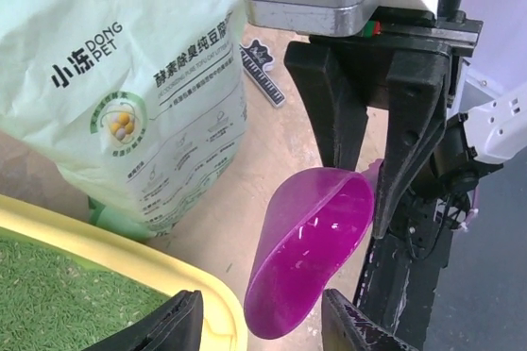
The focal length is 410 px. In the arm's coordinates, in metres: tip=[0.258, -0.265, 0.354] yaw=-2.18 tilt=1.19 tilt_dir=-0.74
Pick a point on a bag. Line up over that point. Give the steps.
Bag: pixel (104, 79)
Spot straight below the gripper: (245, 307)
Gap right in the picture ~ -0.083 m
Gap up in the picture ~ 0.164 m
Picture right, in the arm's axes = (cos(yaw), sin(yaw)) = (cos(-2.18), sin(-2.18)) = (-0.572, -0.820)
Picture up, in the arm's axes = (-sin(yaw), cos(yaw)) = (0.820, -0.572)
Move = gap right * picture right + gap up * picture up = -0.083 * (-0.572, -0.820) + 0.164 * (0.820, -0.572) = (0.182, -0.026) m
Target = tip + move = (0.258, -0.265) + (0.182, -0.026) = (0.440, -0.291) m
Distance to move = sqrt(0.182**2 + (-0.026)**2) = 0.184 m
Lined up to begin with (within 0.02 m)? 0.184 >= 0.02, so no
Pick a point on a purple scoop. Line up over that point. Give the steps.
Purple scoop: pixel (282, 283)
Spot straight below the gripper: (245, 307)
Gap right in the picture ~ 0.022 m
Gap up in the picture ~ 0.014 m
Picture right, in the arm's axes = (cos(yaw), sin(yaw)) = (cos(-2.18), sin(-2.18)) = (-0.572, -0.820)
Picture up, in the arm's axes = (-sin(yaw), cos(yaw)) = (0.820, -0.572)
Move = gap right * picture right + gap up * picture up = 0.022 * (-0.572, -0.820) + 0.014 * (0.820, -0.572) = (-0.001, -0.026) m
Target = tip + move = (0.258, -0.265) + (-0.001, -0.026) = (0.257, -0.291) m
Distance to move = sqrt((-0.001)**2 + (-0.026)**2) = 0.026 m
Lined up to begin with (within 0.02 m)? 0.026 >= 0.02, so no
